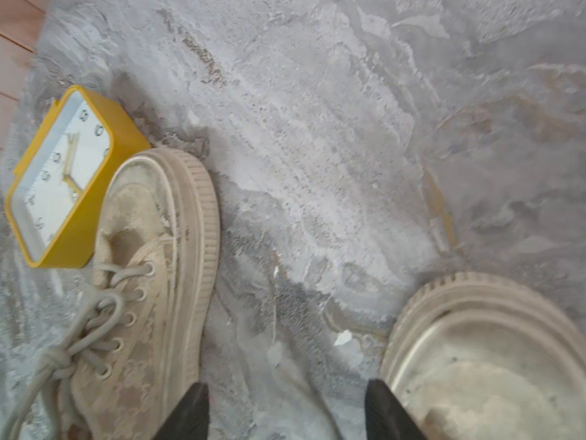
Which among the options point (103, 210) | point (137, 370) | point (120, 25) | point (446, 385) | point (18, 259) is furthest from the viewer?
point (18, 259)

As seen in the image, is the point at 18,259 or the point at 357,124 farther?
the point at 18,259

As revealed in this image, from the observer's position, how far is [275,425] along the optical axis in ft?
0.719

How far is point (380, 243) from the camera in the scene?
0.203 metres

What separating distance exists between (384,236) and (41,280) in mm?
370

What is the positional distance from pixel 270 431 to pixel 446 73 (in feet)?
0.813

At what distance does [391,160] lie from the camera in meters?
0.206

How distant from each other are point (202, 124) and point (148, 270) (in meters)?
0.127

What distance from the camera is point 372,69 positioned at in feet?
0.713

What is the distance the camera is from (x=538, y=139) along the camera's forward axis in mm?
174

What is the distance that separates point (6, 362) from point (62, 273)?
0.132m

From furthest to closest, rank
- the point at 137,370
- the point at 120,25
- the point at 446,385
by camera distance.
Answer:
1. the point at 120,25
2. the point at 137,370
3. the point at 446,385

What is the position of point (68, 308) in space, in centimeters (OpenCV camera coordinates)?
(-23.1, 8.5, 32.4)

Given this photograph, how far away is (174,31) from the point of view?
0.302 metres

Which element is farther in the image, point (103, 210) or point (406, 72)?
point (103, 210)

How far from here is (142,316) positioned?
0.669 ft

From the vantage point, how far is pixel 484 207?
0.596 feet

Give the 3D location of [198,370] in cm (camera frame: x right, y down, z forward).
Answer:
(-7.4, 10.9, 24.7)

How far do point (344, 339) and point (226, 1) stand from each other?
278 millimetres

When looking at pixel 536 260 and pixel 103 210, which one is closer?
pixel 536 260

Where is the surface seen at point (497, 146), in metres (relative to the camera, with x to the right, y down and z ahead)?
(0.116, -0.039, 0.182)

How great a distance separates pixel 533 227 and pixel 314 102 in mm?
154

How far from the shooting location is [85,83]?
35.3 centimetres
